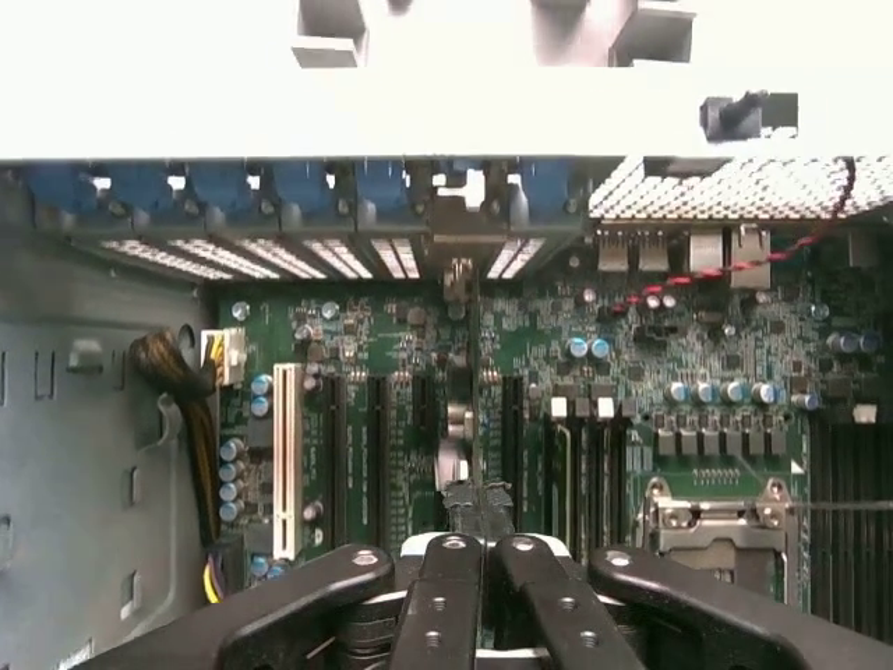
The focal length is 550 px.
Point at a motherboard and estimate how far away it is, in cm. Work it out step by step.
Pixel: (636, 415)
Edge pixels: (219, 399), (819, 425)
Span in the image = √((819 - 219)² + (425 - 399)²) = 601 px
True span ≈ 28.0 cm
Depth = focal length · true span / span in the image = 550 · 28.0 / 601 = 25.6 cm
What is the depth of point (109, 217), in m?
0.147
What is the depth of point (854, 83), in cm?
10.7
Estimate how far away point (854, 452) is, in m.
0.252
